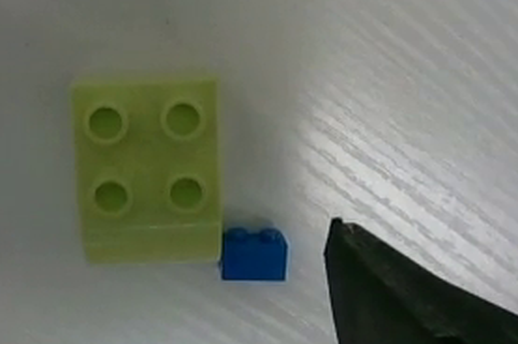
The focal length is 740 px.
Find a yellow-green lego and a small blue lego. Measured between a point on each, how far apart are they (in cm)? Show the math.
Yellow-green lego: pixel (148, 152), depth ≈ 15.9 cm
Small blue lego: pixel (251, 255), depth ≈ 17.8 cm
Offset across the image ≈ 3.5 cm
Depth offset = 17.8 − 15.9 = 1.9 cm
Straight-line distance = √(offset across the image² + depth offset²) = √(3.5² + 1.9²) = 4.0 cm
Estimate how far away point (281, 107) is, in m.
0.176
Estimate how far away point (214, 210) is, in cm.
16.2
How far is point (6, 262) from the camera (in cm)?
18.2
